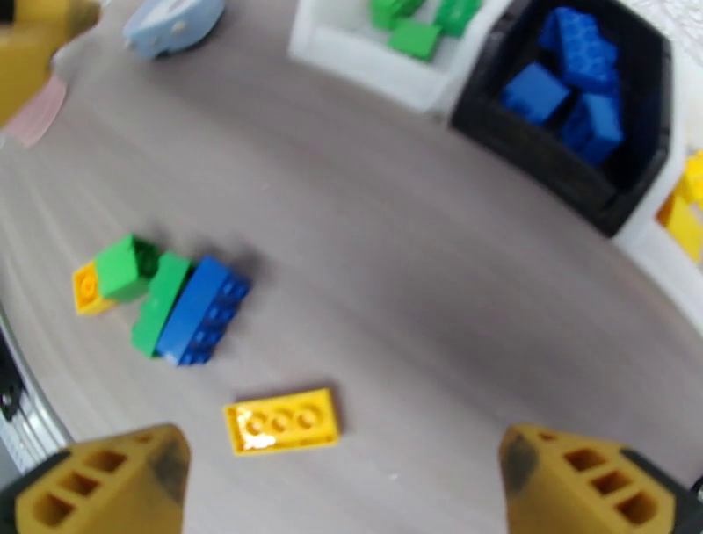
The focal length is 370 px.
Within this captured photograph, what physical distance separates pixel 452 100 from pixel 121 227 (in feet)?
0.819

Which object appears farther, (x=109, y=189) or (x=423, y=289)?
(x=109, y=189)

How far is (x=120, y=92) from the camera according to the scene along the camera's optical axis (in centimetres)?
27.4

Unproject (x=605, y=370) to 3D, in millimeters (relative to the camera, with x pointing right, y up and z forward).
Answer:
(163, -64, 183)

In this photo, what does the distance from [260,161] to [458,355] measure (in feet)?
0.576

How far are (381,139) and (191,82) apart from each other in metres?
0.176

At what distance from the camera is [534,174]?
0.183 meters

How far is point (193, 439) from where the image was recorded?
0.207m

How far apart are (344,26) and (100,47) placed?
33.3 centimetres

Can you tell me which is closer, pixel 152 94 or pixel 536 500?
pixel 536 500

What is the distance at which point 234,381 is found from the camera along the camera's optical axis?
0.692ft

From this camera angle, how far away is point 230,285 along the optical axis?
195 millimetres

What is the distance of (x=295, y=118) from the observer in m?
0.239

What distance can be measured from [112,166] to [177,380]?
7.49 inches

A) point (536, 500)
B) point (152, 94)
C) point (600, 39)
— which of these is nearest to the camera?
point (536, 500)

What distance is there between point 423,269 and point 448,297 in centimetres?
2.2

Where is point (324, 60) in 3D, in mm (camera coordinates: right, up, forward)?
(-16, 135, 208)

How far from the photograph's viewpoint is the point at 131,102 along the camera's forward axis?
26.8 centimetres

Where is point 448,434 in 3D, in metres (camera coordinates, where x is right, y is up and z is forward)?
(0.057, -0.095, 0.190)

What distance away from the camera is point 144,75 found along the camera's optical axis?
10.75 inches

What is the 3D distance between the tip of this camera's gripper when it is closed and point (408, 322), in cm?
12.1

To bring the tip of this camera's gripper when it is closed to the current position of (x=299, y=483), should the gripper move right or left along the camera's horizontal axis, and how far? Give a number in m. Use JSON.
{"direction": "left", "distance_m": 0.033}

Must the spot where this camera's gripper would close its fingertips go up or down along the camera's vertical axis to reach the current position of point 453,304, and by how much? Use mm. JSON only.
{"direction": "up", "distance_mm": 29}

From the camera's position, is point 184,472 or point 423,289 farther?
point 423,289

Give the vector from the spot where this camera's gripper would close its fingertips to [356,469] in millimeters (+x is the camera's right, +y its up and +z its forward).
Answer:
(2, -69, 103)

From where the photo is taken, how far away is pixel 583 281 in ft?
0.641

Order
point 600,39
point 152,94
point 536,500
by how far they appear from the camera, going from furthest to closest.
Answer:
1. point 152,94
2. point 600,39
3. point 536,500
